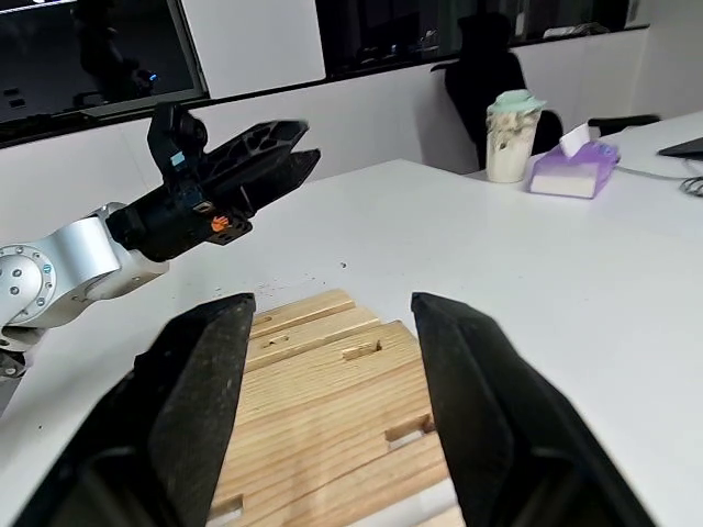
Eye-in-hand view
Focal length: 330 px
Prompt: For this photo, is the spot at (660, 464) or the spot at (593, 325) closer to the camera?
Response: The spot at (660, 464), I think.

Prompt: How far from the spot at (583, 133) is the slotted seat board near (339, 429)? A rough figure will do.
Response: Close to 627 mm.

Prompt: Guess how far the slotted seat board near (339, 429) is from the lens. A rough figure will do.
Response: Maybe 238 mm.

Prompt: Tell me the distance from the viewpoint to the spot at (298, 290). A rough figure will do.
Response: Approximately 444 mm.

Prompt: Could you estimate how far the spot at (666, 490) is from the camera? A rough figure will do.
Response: I'd estimate 192 mm.

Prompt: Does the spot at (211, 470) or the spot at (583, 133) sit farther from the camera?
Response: That would be the spot at (583, 133).

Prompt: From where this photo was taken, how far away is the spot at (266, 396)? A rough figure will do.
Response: Its depth is about 271 mm.

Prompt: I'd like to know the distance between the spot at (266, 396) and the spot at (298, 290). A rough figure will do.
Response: My estimate is 192 mm.

